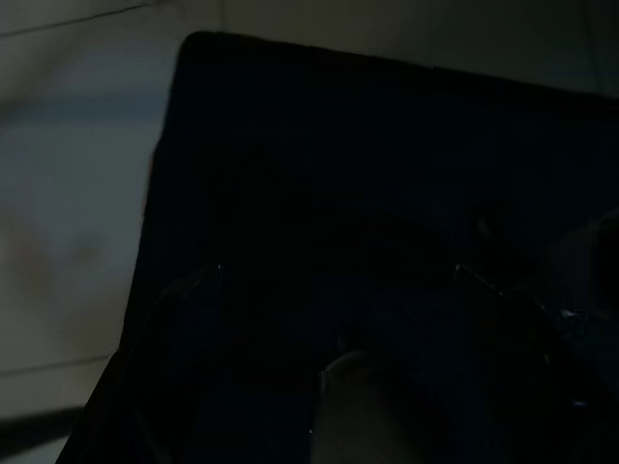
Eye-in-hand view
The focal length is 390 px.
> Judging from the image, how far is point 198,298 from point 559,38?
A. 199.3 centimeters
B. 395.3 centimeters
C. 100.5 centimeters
C
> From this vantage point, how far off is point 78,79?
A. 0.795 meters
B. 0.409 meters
A
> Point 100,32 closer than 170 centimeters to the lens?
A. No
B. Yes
B
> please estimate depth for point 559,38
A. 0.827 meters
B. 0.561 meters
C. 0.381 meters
A
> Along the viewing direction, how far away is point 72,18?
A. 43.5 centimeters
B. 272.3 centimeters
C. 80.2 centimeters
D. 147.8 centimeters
C
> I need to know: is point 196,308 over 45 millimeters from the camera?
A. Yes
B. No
A
